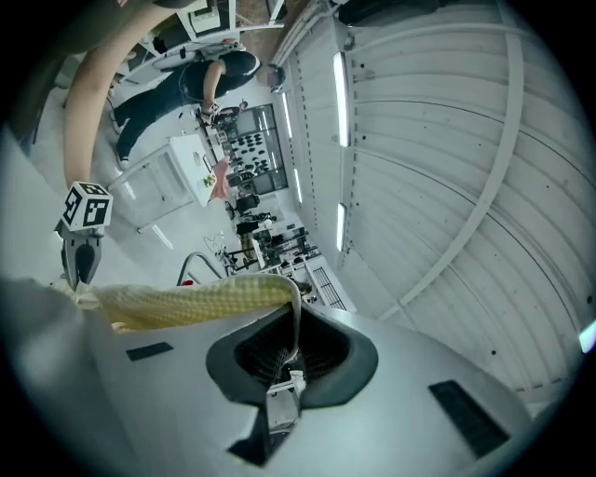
Q1. Straight-line distance, the spot at (219, 227) to the spot at (238, 231)? Use m.
A1. 1.42 m.

Q2. Tell me the distance from the viewpoint to the spot at (170, 275). Use m.
A2. 1.21 m.

Q3. the depth at the spot at (219, 227)? Use m.
A3. 3.20 m.

Q4. I'd like to know the distance between the spot at (375, 227) and the spot at (372, 168). Use m.
A4. 0.96 m.

Q5. Need depth of the spot at (404, 175) from the camera. Use m.
A5. 1.34 m.

Q6. how far the spot at (404, 175) from the spot at (361, 176)
Use m.
A6. 0.80 m.

